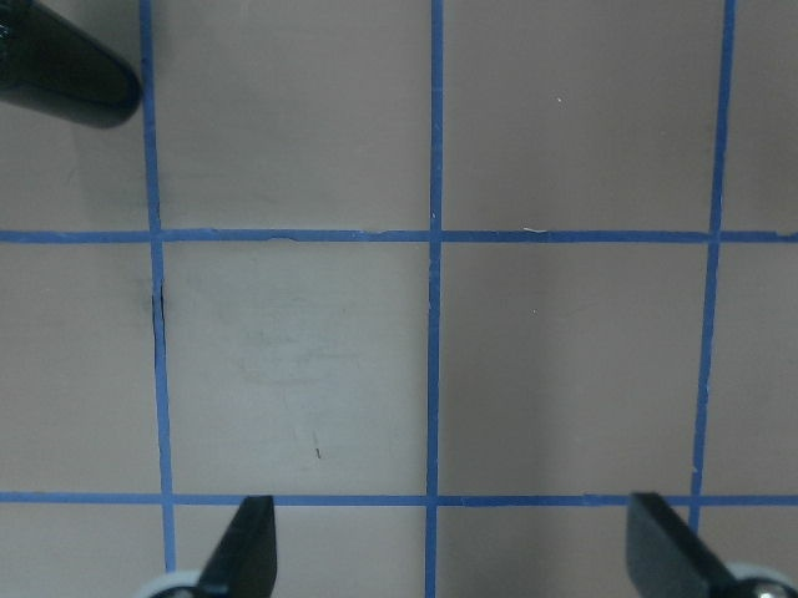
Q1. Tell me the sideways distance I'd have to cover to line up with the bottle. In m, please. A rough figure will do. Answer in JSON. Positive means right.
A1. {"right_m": -0.24}

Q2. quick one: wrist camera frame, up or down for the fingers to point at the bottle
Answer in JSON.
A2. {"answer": "up"}

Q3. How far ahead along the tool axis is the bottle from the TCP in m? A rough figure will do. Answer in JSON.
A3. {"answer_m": 0.24}

